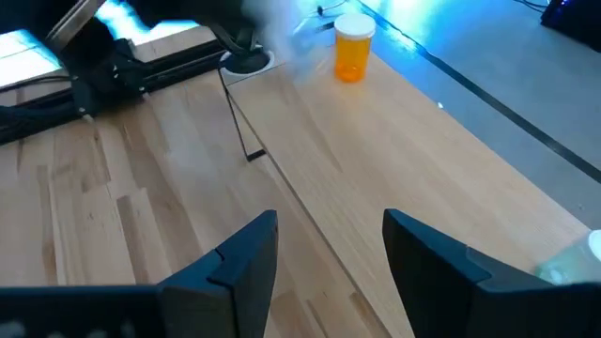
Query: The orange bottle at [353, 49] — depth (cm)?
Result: 33.9 cm
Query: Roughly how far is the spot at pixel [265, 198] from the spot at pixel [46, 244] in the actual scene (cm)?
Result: 30.9 cm
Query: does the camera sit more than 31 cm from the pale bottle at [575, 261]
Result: Nope
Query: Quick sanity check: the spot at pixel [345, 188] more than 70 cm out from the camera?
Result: Nope
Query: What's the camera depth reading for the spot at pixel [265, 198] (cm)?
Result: 45.1 cm
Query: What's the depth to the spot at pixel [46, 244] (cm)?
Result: 41.9 cm
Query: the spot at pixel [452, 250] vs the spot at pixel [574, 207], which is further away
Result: The spot at pixel [574, 207]
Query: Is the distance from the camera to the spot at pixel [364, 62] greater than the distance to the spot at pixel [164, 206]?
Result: Nope
